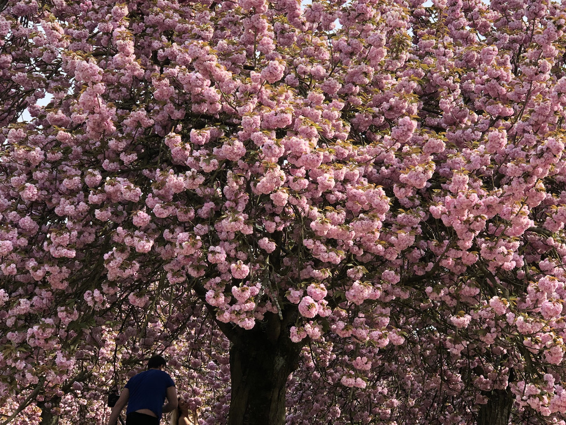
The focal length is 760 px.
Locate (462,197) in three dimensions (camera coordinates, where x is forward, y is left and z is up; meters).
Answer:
(7.68, -1.84, 0.15)

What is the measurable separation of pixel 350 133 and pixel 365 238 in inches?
76.2

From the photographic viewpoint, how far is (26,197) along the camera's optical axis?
807 centimetres

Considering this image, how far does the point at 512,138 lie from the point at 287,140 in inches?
117

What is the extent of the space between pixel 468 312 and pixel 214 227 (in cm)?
337

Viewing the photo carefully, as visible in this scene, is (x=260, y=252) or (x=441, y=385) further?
(x=441, y=385)

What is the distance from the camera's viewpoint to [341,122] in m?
8.35

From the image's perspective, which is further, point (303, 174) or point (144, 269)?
point (144, 269)

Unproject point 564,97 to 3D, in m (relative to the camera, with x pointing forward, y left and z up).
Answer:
(8.38, -3.15, 1.29)

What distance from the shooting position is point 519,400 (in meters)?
8.44

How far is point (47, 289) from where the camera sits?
8432mm

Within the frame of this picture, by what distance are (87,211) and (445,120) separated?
4546 mm

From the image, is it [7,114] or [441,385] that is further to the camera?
[441,385]

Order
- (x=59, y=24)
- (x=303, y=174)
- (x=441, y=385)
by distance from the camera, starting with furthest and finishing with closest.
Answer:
(x=441, y=385) > (x=59, y=24) > (x=303, y=174)

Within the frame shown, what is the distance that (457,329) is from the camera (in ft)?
30.7

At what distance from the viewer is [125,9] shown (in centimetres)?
881

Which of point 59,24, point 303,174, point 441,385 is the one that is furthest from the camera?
point 441,385

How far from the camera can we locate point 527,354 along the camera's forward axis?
8698 millimetres

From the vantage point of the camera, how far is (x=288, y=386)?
50.9 ft

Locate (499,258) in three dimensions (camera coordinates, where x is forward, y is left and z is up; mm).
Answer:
(8141, -2343, -499)

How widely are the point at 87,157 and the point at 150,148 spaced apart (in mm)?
742

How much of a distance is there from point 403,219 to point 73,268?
3.73 meters

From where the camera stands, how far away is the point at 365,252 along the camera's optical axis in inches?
349
